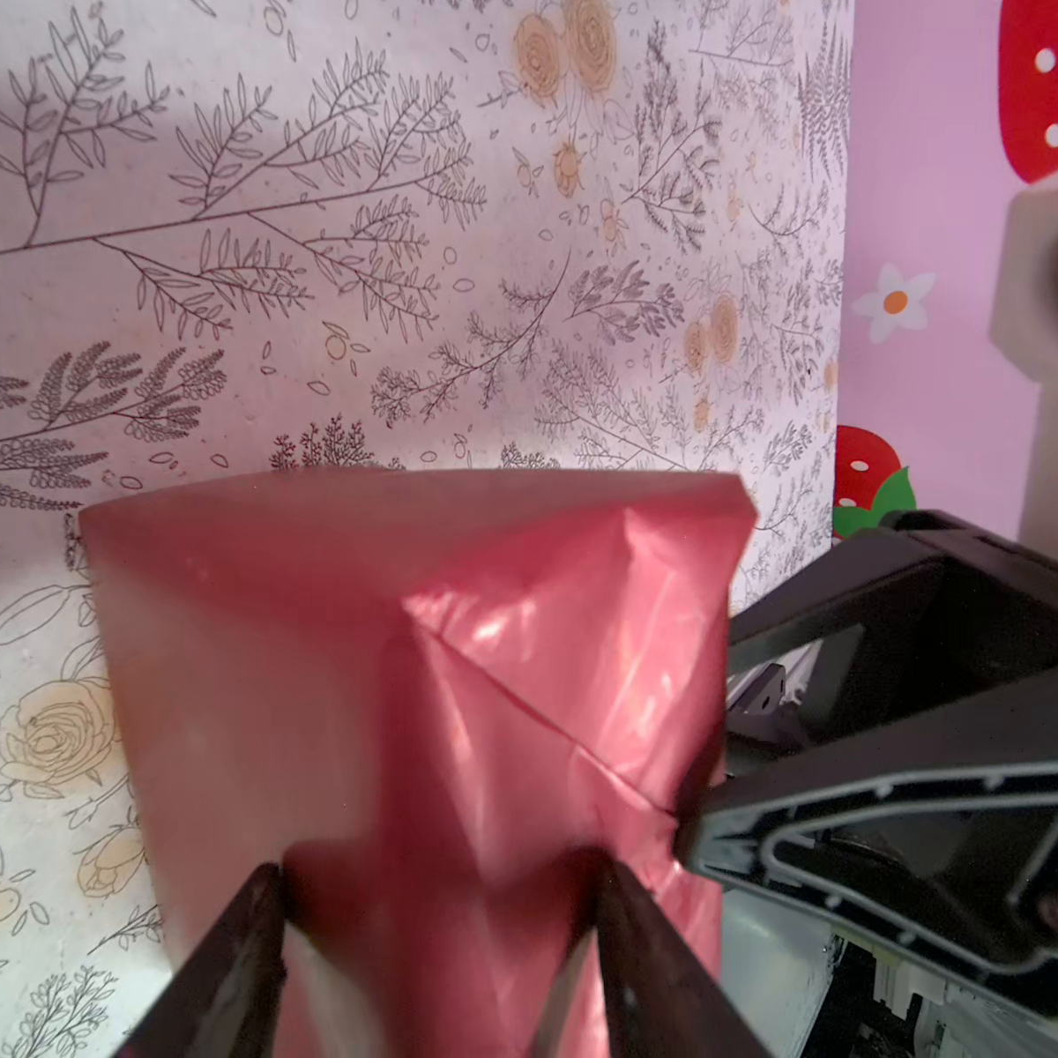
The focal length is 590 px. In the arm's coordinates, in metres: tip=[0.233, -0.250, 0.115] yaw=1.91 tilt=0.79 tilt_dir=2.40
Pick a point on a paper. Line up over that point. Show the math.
Paper: at (476, 229)
Spot straight below the gripper: (437, 898)
Gap right in the image: about 0.114 m
Gap up in the image: about 0.152 m
Image right, in the arm's axes = (cos(yaw), sin(yaw)) = (cos(1.91), sin(1.91)) = (-0.333, 0.943)
Image up, in the arm's axes = (-sin(yaw), cos(yaw)) = (-0.943, -0.333)
Move = gap right * image right + gap up * image up = 0.114 * (-0.333, 0.943) + 0.152 * (-0.943, -0.333) = (-0.181, 0.057) m
New position = tip + move = (0.233, -0.250) + (-0.181, 0.057) = (0.052, -0.193) m
Distance to move = sqrt((-0.181)^2 + 0.057^2) = 0.190 m
Already lined up (within 0.02 m)? 0.190 >= 0.02, so no
